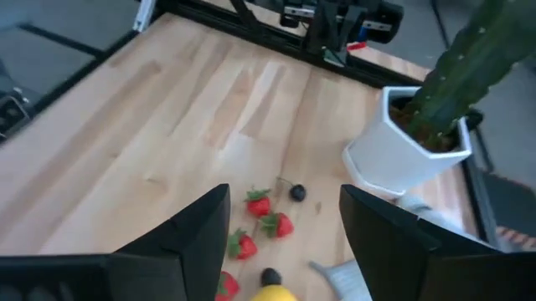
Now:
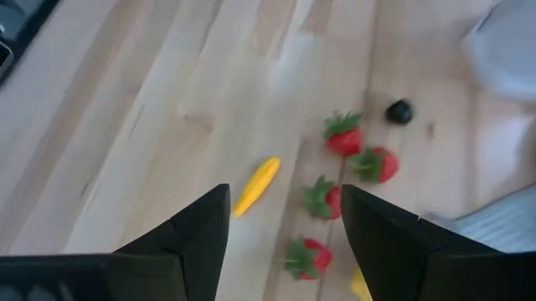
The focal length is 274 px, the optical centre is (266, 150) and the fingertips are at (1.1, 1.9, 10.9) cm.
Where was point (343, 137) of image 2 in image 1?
[257, 203]
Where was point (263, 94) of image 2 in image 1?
[208, 170]
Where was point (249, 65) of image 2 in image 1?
[201, 150]
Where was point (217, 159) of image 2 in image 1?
[167, 212]
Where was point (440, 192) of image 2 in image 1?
[320, 250]
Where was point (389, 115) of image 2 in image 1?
[291, 195]
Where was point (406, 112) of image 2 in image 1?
[301, 193]
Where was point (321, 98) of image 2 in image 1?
[247, 178]
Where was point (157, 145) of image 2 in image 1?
[123, 196]
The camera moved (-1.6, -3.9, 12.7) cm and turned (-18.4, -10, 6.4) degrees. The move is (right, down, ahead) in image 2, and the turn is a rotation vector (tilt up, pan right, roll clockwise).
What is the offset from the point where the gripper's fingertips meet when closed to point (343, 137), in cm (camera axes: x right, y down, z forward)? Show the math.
Same point in image 1: (257, 203)
Lens distortion: small
Without the rotation = (257, 203) rotated by (18.4, 10, -6.4) degrees = (306, 112)
Parallax in x = 306 - 343 = -37 px
Pixels from centre = 306 - 266 = 40 px
Depth = (focal length * move right - pixels from centre * move ahead) / parallax = (274 * (-1.6) - 40 * 12.7) / (-37) = (-438.4 - 508) / (-37) = -946.4 / (-37) = 25.6 cm
Right of the camera = (x - centre x) * depth / focal length = (343 - 266) * 25.6 / 274 = 7.2 cm
Down from the camera = (y - centre y) * depth / focal length = (137 - 150) * 25.6 / 274 = -1.2 cm
From the fingertips = (right, down, depth) - fingertips = (7.2, -1.2, 25.6) - (1.1, 1.9, 10.9) = (6.1, -3.1, 14.7) cm
Would the fingertips close on that exact spot? no
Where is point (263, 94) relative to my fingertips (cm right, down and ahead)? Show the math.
Same point in image 1: (208, 170)
Lens distortion: small
Without the rotation = (208, 170) rotated by (18.4, 10, -6.4) degrees = (254, 85)
Parallax in x = 254 - 263 = -9 px, too small to triangulate
Depth by eye ~ 29.0 cm
Right of the camera = (x - centre x) * depth / focal length = (263 - 266) * 29.0 / 274 = -0.3 cm
Down from the camera = (y - centre y) * depth / focal length = (94 - 150) * 29.0 / 274 = -5.9 cm
From the fingertips = (right, down, depth) - fingertips = (-0.3, -5.9, 29.0) - (1.1, 1.9, 10.9) = (-1.4, -7.8, 18.1) cm
Would the fingertips close on that exact spot? no
